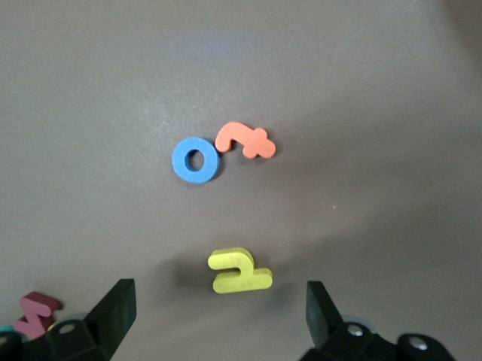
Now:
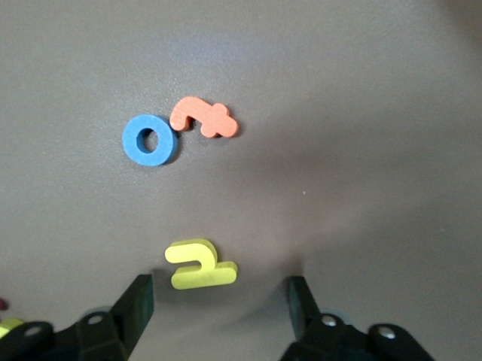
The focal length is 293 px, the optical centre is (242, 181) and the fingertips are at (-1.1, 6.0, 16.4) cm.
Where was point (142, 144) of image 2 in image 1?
[189, 163]
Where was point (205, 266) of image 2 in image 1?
[243, 272]
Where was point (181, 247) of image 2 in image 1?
[221, 255]
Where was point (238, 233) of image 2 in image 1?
[273, 243]
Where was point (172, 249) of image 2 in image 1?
[213, 257]
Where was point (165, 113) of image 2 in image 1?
[209, 135]
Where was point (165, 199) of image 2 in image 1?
[207, 212]
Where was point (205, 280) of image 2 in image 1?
[243, 285]
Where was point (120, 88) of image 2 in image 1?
[170, 113]
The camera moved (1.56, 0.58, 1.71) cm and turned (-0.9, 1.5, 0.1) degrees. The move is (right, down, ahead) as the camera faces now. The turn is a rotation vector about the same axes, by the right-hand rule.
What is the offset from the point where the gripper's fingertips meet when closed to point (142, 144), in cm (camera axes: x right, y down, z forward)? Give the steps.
In image 1: (189, 163)
Lens distortion: small
With the camera's turn undone = (189, 163) rotated by (0.9, -1.5, -0.1) degrees = (181, 158)
Parallax in x = 181 - 142 = 39 px
Pixels from centre = 181 - 242 = -61 px
Depth = (focal length · move right - pixels from centre · move ahead) / parallax = (293 · 1.56 - (-61) · 1.71) / 39 = (457.08 - (-104.31)) / 39 = 561.39 / 39 = 14.4 cm
Right of the camera = (x - centre x) · depth / focal length = (142 - 242) · 14.4 / 293 = -4.9 cm
Down from the camera = (y - centre y) · depth / focal length = (144 - 181) · 14.4 / 293 = -1.8 cm
Offset = (right, down, depth) - fingertips = (-4.9, -1.8, 14.4) - (-1.1, 6.0, 16.4) = (-3.8, -7.8, -2.0) cm
Would the fingertips close on that exact spot? no
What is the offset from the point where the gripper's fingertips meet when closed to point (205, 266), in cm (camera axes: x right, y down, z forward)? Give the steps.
In image 1: (243, 272)
Lens distortion: small
With the camera's turn undone = (243, 272) rotated by (0.9, -1.5, -0.1) degrees = (235, 267)
Parallax in x = 235 - 205 = 30 px
Pixels from centre = 235 - 242 = -7 px
Depth = (focal length · move right - pixels from centre · move ahead) / parallax = (293 · 1.56 - (-7) · 1.71) / 30 = (457.08 - (-11.97)) / 30 = 469.05 / 30 = 15.6 cm
Right of the camera = (x - centre x) · depth / focal length = (205 - 242) · 15.6 / 293 = -2.0 cm
Down from the camera = (y - centre y) · depth / focal length = (266 - 181) · 15.6 / 293 = 4.5 cm
Offset = (right, down, depth) - fingertips = (-2.0, 4.5, 15.6) - (-1.1, 6.0, 16.4) = (-0.9, -1.5, -0.8) cm
Would the fingertips close on that exact spot? maybe
